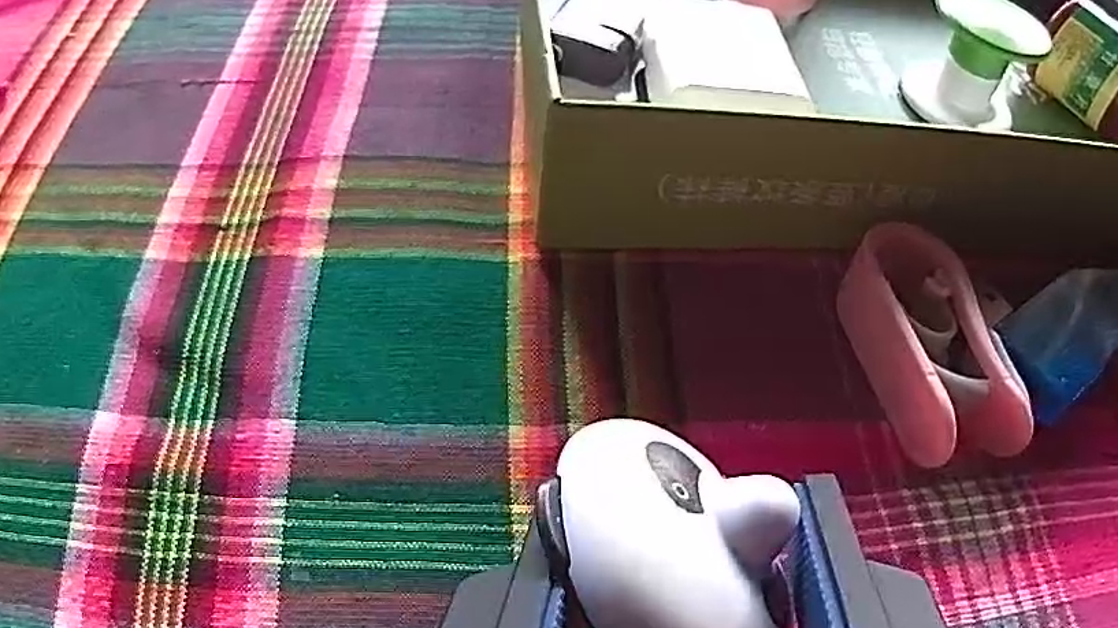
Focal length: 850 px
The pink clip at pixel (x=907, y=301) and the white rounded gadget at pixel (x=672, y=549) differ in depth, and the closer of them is the white rounded gadget.
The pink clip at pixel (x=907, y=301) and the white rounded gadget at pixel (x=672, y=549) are 7.8 cm apart.
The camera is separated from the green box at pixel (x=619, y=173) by 15.0 cm.
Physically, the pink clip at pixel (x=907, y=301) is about 4.6 cm in length.
